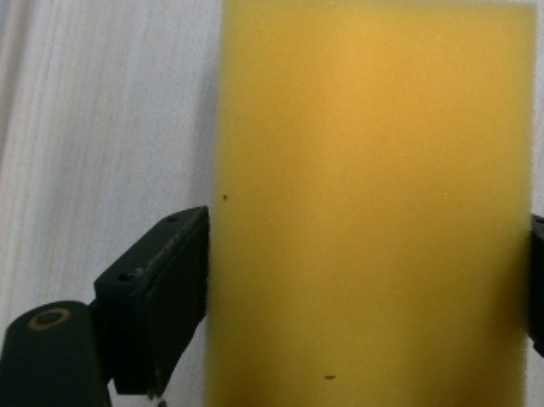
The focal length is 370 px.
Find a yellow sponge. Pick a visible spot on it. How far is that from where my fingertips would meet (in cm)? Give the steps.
Where the fingertips would meet: pixel (350, 230), depth ~ 11.4 cm
Yellow sponge: pixel (370, 206), depth ~ 7.0 cm
Forward = object depth - fingertip depth = 7.0 - 11.4 = -4.4 cm
Right of the fingertips ~ 0.0 cm
Down from the fingertips ~ -0.7 cm
Straight-line distance = sqrt(forward**2 + right**2 + down**2) = sqrt((-4.4)**2 + 0.0**2 + (-0.7)**2) = 4.5 cm
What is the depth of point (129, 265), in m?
0.07
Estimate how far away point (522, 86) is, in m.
0.07
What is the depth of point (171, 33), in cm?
11.3
